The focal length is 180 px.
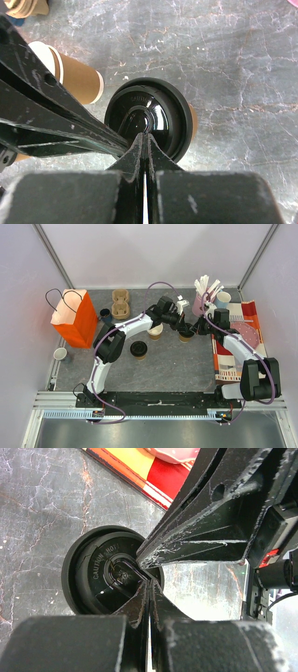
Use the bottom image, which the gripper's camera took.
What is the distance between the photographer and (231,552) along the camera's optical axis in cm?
13.7

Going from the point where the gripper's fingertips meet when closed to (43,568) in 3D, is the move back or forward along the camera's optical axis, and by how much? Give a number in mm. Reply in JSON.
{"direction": "forward", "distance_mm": 57}

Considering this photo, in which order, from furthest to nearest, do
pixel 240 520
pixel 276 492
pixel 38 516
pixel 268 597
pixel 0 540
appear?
pixel 268 597
pixel 38 516
pixel 0 540
pixel 240 520
pixel 276 492

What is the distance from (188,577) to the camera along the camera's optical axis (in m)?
0.317

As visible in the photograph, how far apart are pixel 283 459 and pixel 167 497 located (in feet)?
0.786

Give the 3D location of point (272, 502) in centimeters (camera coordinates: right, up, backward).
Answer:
(6.3, 3.0, -9.4)

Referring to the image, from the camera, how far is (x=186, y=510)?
0.111 m

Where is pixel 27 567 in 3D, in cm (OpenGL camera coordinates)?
(-13.6, -0.8, -19.9)

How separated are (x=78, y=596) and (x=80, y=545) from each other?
38 millimetres

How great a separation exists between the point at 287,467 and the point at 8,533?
0.796 ft

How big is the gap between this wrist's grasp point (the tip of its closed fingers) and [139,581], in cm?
1.0

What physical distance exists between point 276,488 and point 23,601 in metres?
0.236

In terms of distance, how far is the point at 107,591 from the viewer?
5.58 inches

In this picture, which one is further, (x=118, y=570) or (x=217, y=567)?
(x=217, y=567)

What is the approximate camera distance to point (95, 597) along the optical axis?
13.2 centimetres

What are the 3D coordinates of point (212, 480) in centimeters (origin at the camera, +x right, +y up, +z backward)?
(3.2, 4.3, -9.6)

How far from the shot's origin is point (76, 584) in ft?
0.437

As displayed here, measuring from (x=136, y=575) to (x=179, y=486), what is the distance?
0.241 m

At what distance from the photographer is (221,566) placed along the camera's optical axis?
36.6 centimetres

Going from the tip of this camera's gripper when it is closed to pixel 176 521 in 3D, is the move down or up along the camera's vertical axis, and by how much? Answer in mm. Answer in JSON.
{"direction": "up", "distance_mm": 43}

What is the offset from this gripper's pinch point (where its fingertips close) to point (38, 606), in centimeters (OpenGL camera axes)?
(-12.3, -3.1, -4.9)

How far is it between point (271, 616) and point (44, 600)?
464mm

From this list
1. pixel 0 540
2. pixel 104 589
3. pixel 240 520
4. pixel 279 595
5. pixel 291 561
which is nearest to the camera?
pixel 240 520

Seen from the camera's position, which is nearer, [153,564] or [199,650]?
[199,650]

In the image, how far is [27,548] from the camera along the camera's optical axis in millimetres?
202

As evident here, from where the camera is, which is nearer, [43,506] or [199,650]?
[199,650]

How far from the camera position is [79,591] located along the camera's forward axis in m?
0.132
